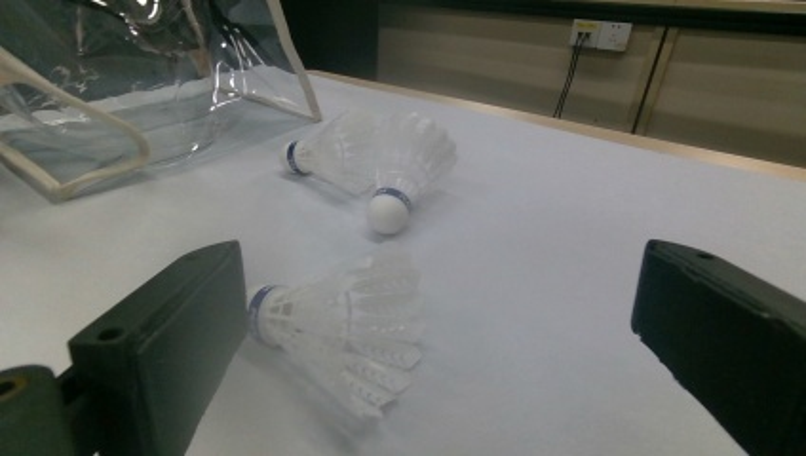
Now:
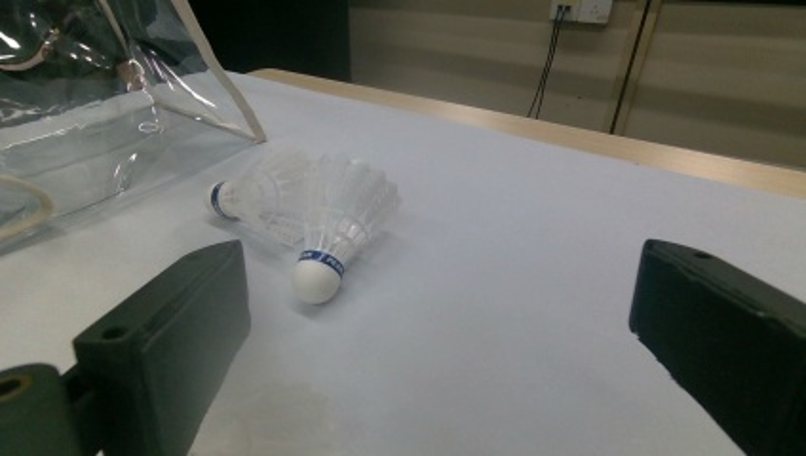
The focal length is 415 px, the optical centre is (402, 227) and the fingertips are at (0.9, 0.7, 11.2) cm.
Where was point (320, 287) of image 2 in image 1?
[393, 218]
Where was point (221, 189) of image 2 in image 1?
[296, 145]
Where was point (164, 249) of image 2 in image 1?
[245, 194]
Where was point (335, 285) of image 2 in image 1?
[404, 219]
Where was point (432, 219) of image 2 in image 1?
[479, 183]
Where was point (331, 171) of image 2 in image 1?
[402, 126]
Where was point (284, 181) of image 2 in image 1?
[349, 144]
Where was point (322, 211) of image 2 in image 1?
[393, 159]
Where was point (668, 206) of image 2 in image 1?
[689, 186]
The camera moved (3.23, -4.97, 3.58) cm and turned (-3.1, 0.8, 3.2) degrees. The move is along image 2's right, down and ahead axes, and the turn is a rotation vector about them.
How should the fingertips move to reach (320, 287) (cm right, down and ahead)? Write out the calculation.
Match in image 1: (393, 218)
Lens distortion: small
Without the rotation = (393, 218) rotated by (3.1, -0.8, -3.2) degrees = (386, 196)
Disparity in y = 196 - 287 = -91 px
Pixels from centre = 196 - 227 = -31 px
Depth = (focal length * move down - pixels from centre * move ahead) / disparity = (415 * (-4.97) - (-31) * 3.58) / (-91) = (-2062.55 - (-110.98)) / (-91) = -1951.57 / (-91) = 21.4 cm
Right of the camera = (x - centre x) * depth / focal length = (320 - 402) * 21.4 / 415 = -4.2 cm
Down from the camera = (y - centre y) * depth / focal length = (287 - 227) * 21.4 / 415 = 3.1 cm
Offset = (right, down, depth) - fingertips = (-4.2, 3.1, 21.4) - (0.9, 0.7, 11.2) = (-5.1, 2.4, 10.2) cm
Between the fingers? no
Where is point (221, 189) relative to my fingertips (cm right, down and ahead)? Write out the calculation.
Match in image 1: (296, 145)
Lens distortion: small
Without the rotation = (296, 145) rotated by (3.1, -0.8, -3.2) degrees = (283, 127)
Disparity in x = 283 - 221 = 62 px
Pixels from centre = 283 - 402 = -119 px
Depth = (focal length * move right - pixels from centre * move ahead) / disparity = (415 * 3.23 - (-119) * 3.58) / 62 = (1340.45 - (-426.02)) / 62 = 1766.47 / 62 = 28.5 cm
Right of the camera = (x - centre x) * depth / focal length = (221 - 402) * 28.5 / 415 = -12.4 cm
Down from the camera = (y - centre y) * depth / focal length = (189 - 227) * 28.5 / 415 = -2.6 cm
Offset = (right, down, depth) - fingertips = (-12.4, -2.6, 28.5) - (0.9, 0.7, 11.2) = (-13.3, -3.3, 17.3) cm
Between the fingers? no
